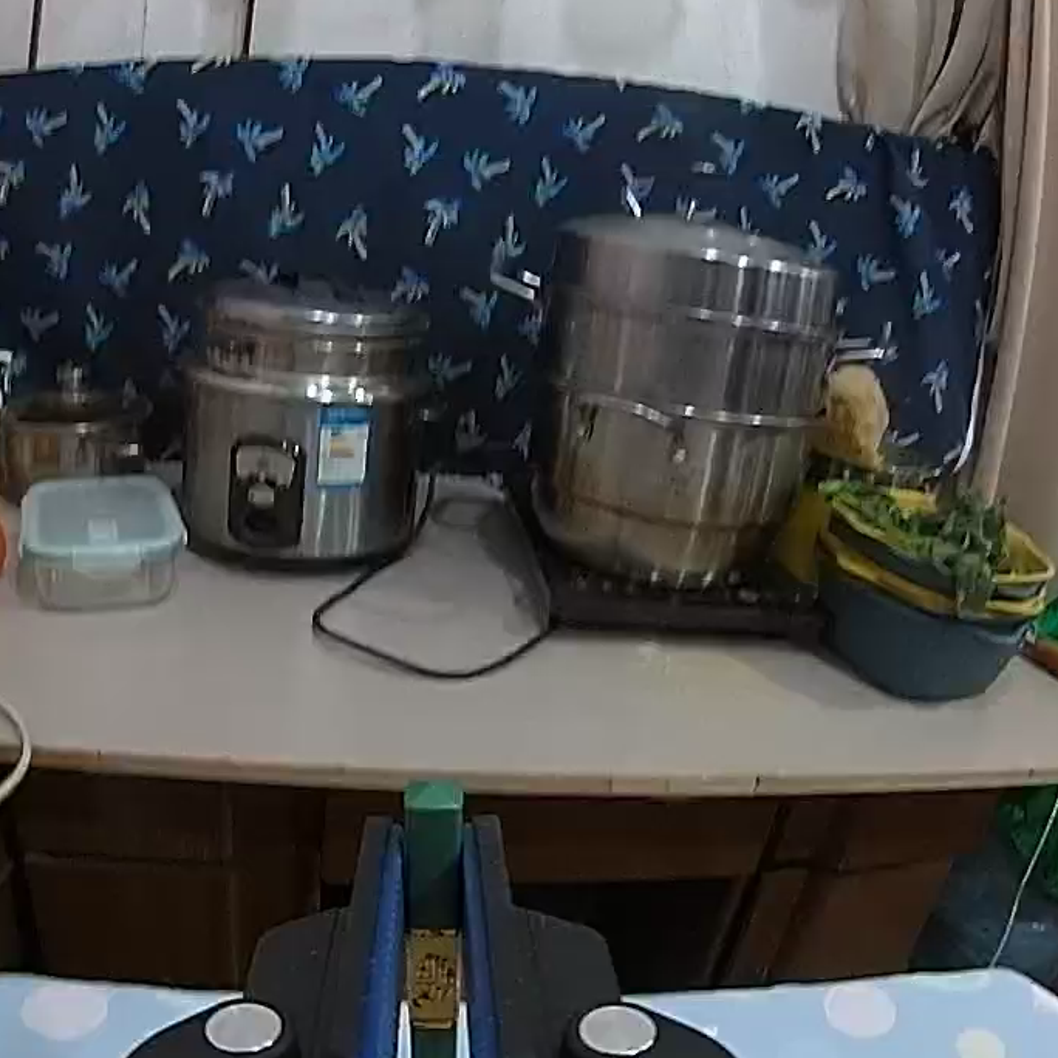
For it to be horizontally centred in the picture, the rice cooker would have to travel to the right.
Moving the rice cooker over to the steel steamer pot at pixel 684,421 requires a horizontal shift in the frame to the right.
